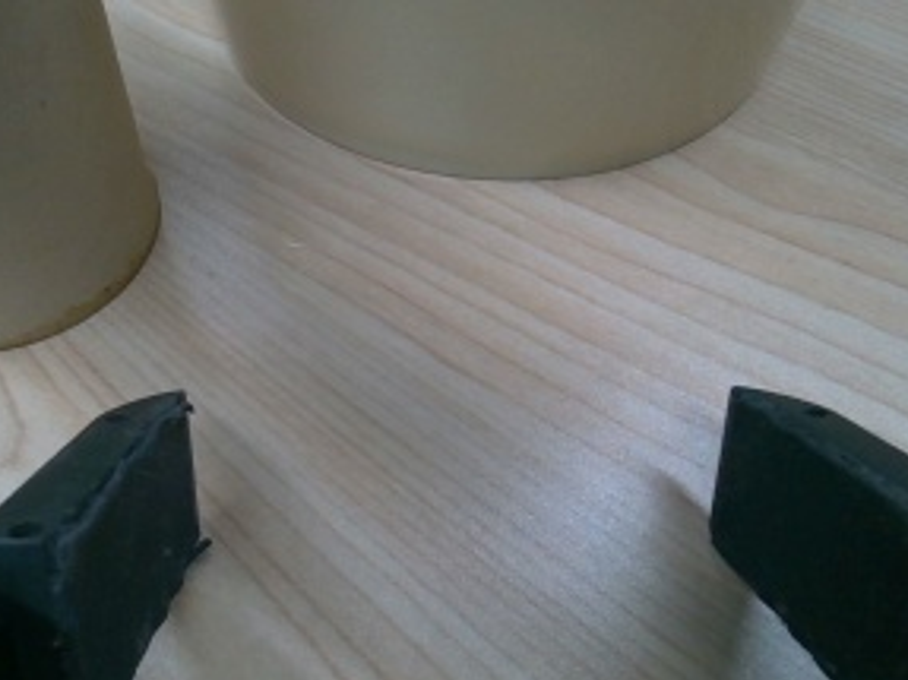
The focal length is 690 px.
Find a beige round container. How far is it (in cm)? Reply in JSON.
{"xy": [472, 86], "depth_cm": 12.0}
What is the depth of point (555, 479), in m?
0.106
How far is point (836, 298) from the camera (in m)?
0.123
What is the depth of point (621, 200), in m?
0.135
